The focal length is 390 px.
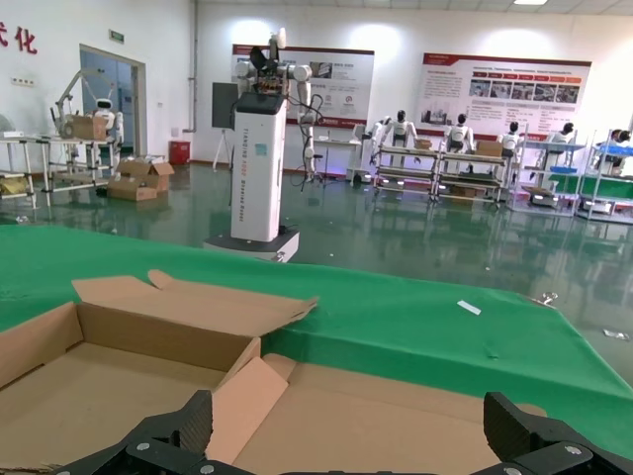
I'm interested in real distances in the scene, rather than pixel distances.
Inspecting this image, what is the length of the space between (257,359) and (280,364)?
0.066 metres

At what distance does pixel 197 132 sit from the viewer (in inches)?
269.07

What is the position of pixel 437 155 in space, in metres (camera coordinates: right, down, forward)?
(1.668, -1.177, 5.423)

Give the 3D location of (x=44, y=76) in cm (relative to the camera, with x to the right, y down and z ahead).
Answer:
(-327.0, -194.2, 456.0)

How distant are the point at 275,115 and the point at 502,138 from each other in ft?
13.971

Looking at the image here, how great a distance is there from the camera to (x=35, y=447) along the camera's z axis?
33.1 cm

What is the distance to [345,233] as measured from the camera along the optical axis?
386.2 centimetres

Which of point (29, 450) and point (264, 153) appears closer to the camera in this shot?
point (29, 450)

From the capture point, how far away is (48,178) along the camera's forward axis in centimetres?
424.0

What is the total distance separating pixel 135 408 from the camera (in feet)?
1.273

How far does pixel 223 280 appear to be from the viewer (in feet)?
2.403

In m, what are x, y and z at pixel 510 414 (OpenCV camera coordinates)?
(0.067, 0.061, 0.133)

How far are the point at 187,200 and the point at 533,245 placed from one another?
3904mm

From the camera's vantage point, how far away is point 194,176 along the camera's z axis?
6.045m

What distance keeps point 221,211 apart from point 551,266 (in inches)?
130.60

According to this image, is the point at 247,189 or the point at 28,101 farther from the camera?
the point at 28,101

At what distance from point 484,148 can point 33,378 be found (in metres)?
5.931

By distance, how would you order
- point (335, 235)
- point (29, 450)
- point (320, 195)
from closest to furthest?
point (29, 450) < point (335, 235) < point (320, 195)

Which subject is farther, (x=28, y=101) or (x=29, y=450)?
(x=28, y=101)

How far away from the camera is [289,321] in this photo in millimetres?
504

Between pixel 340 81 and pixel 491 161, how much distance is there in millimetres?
2591

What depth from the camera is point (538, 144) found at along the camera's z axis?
17.931ft

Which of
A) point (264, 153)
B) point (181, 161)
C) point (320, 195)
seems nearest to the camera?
point (264, 153)
